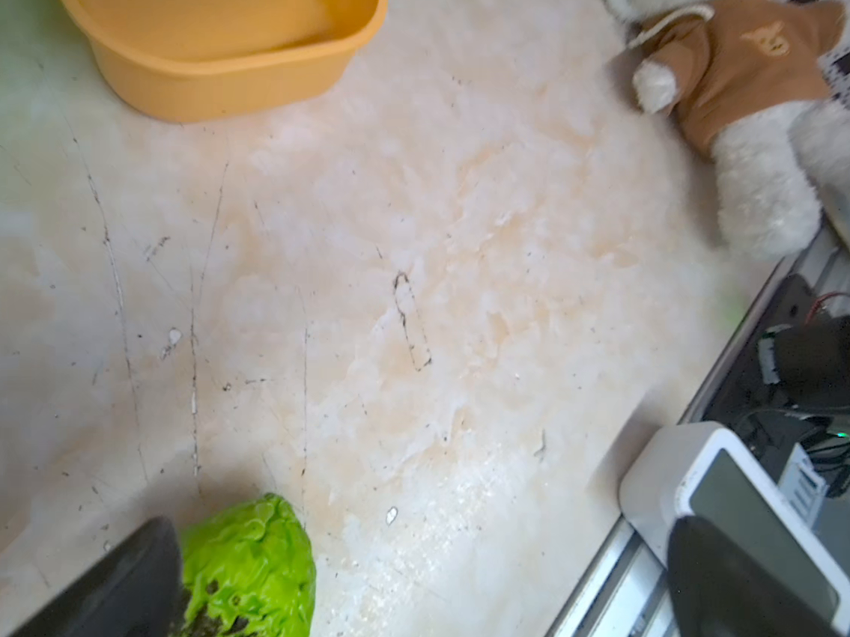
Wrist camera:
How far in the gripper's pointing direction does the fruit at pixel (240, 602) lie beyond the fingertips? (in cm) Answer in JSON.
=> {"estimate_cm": 4.6}
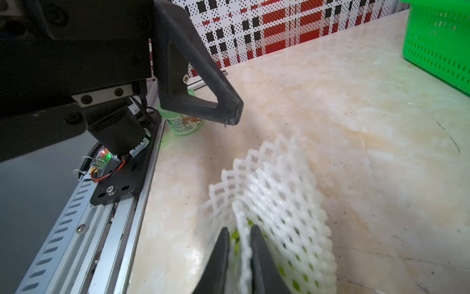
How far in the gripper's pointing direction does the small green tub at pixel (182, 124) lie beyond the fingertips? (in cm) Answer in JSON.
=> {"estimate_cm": 20.2}
